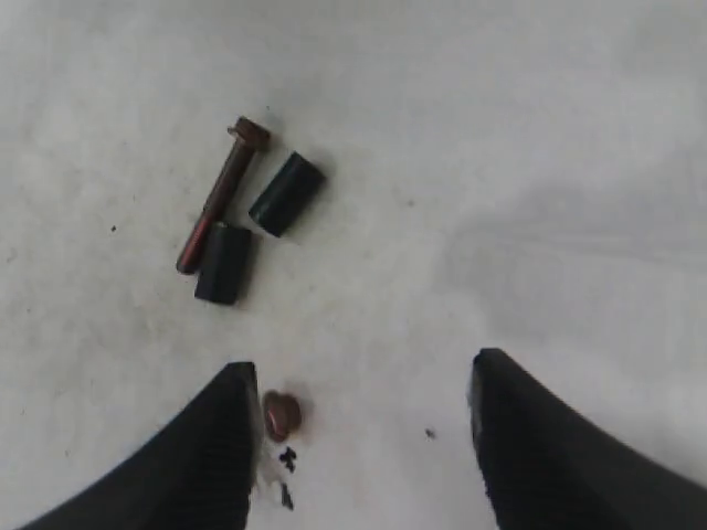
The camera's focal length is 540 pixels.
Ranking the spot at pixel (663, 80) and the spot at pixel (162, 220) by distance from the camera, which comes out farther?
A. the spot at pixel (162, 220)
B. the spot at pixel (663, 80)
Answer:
A
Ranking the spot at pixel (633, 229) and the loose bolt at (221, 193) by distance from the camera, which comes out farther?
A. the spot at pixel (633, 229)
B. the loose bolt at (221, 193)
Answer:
B
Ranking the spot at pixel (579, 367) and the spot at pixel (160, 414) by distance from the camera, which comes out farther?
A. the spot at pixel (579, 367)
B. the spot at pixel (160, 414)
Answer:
B
